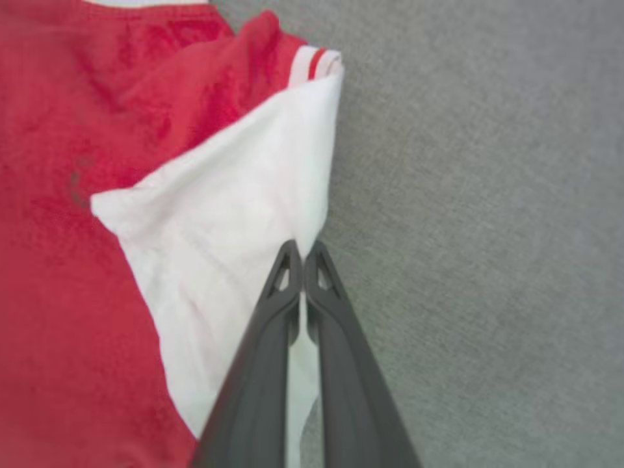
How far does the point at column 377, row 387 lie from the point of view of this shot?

0.061 m

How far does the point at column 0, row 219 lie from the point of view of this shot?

0.115 m

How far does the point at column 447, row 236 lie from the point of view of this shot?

0.142 m

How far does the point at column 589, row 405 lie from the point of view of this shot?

0.153 m

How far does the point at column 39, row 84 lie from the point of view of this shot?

0.113 m

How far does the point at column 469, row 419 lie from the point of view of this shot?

0.148 m

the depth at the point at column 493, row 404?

0.148 m

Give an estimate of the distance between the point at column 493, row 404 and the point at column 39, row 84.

0.236 m

